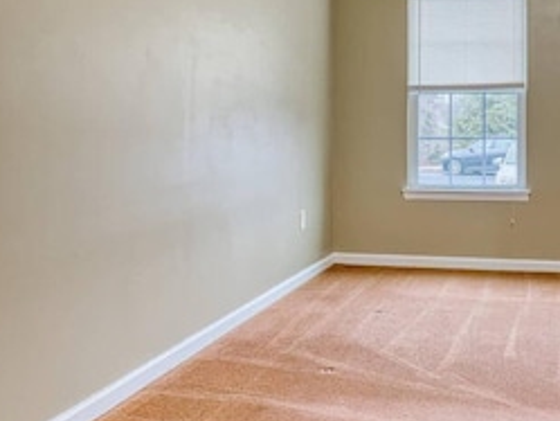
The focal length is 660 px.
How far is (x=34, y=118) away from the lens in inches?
97.2

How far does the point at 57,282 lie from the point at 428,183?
3111mm

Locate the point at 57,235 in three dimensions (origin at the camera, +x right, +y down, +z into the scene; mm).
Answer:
(-747, 68, 2614)

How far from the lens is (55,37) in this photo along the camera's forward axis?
8.24 ft

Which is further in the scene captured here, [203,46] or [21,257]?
[203,46]

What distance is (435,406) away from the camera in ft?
8.90

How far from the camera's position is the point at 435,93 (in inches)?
195

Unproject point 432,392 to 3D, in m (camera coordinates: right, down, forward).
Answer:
(0.66, 0.77, 2.85)

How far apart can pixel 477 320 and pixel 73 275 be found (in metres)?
2.17

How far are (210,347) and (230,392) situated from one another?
1.93 feet

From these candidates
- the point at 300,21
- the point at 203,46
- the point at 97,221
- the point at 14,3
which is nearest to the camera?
the point at 14,3

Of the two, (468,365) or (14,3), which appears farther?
(468,365)

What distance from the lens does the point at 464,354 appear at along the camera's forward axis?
128 inches

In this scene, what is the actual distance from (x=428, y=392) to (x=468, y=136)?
8.44 feet

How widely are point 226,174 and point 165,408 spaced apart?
1250mm

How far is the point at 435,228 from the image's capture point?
5062mm

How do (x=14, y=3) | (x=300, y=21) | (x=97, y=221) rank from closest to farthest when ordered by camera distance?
(x=14, y=3) → (x=97, y=221) → (x=300, y=21)

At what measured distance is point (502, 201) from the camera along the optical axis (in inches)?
190

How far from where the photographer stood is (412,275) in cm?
487

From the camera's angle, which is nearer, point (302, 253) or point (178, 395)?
point (178, 395)

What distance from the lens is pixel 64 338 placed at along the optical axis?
2.69 metres

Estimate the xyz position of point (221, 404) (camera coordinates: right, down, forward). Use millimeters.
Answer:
(-198, 760, 2902)

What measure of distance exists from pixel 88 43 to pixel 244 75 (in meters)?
1.24
